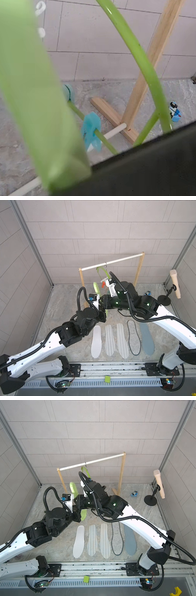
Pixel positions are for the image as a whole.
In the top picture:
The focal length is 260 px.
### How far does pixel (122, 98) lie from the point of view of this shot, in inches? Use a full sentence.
Seen from the camera, pixel (122, 98) lies at a depth of 27.2 in.

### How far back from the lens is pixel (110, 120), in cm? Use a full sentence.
Looking through the camera, pixel (110, 120) is about 62.0 cm away.

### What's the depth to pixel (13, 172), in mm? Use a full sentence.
Measured from the camera, pixel (13, 172) is 473 mm away.

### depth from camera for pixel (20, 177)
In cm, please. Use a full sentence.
The depth of pixel (20, 177) is 46.9 cm.

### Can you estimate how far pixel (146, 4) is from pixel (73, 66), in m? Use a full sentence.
Measured point to point, pixel (73, 66) and pixel (146, 4) are 0.244 m apart.

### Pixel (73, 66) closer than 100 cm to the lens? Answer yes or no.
yes

